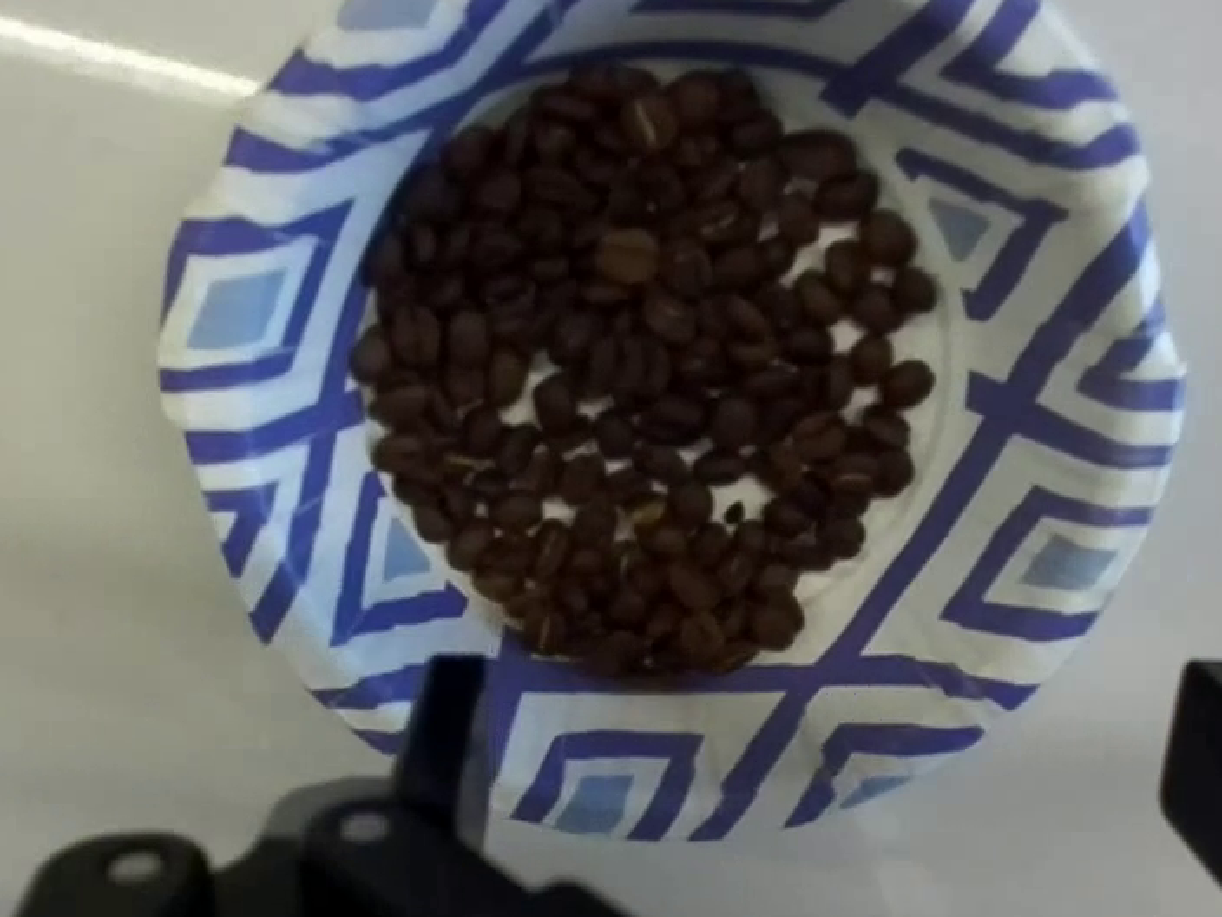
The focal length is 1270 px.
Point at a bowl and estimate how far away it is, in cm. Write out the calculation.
Position in the image: (896, 40)
Edges: (164, 391), (1182, 391)
Apparent size = 1182 − 164 = 1018 px
Physical size ≈ 15.0 cm
Depth = focal length × physical size ÷ apparent size = 1270 × 15.0 ÷ 1018 = 18.7 cm
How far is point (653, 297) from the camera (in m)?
0.208
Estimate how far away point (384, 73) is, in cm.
17.0
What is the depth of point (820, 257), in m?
0.213
